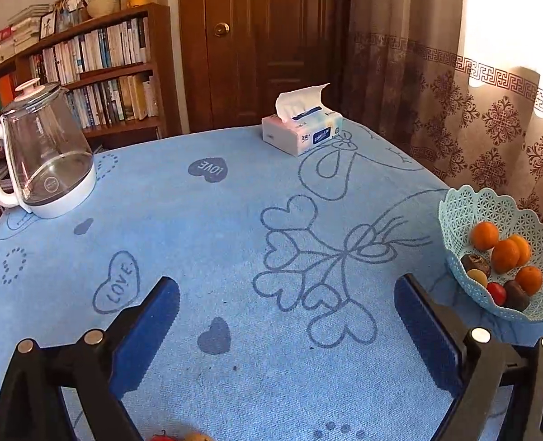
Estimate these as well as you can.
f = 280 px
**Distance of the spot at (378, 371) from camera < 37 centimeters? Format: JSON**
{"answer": true}

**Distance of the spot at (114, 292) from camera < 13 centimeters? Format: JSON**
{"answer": false}

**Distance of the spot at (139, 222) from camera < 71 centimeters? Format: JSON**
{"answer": true}

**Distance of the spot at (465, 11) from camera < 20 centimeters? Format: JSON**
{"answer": false}

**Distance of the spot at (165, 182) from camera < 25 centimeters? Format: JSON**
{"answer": false}

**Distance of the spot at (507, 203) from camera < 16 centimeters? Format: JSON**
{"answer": false}

